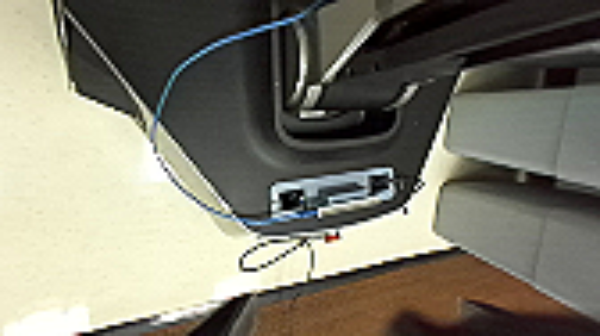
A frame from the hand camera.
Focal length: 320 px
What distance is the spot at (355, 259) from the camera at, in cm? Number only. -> 101.0
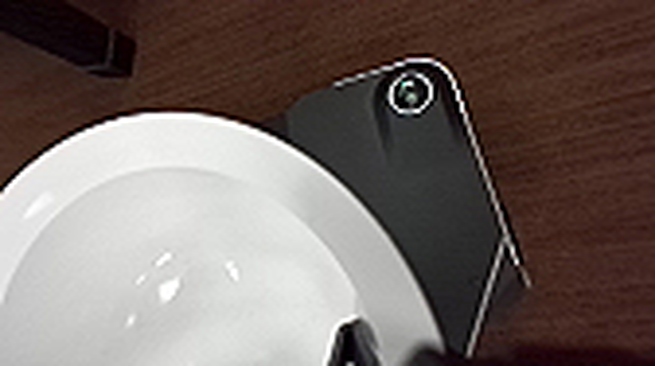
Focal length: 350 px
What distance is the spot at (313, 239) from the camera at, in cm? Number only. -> 14.4
